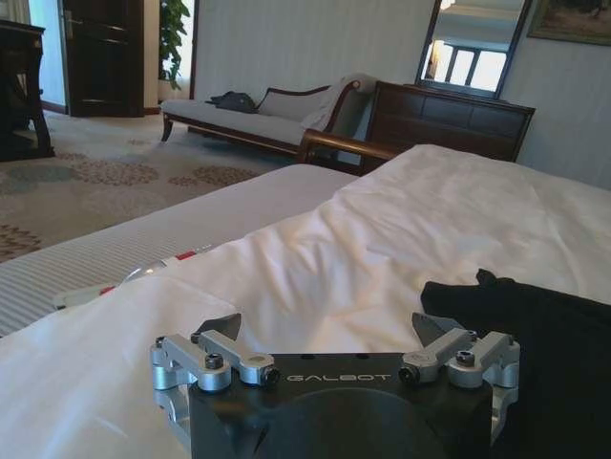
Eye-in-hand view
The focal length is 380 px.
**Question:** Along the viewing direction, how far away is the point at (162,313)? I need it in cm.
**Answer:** 27.3

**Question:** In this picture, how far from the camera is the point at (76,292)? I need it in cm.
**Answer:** 55.2

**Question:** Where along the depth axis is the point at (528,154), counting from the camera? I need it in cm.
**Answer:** 296.1

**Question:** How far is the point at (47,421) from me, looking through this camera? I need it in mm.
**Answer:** 188

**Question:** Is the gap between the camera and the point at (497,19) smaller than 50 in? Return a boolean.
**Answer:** false

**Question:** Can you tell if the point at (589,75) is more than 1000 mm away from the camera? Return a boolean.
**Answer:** true

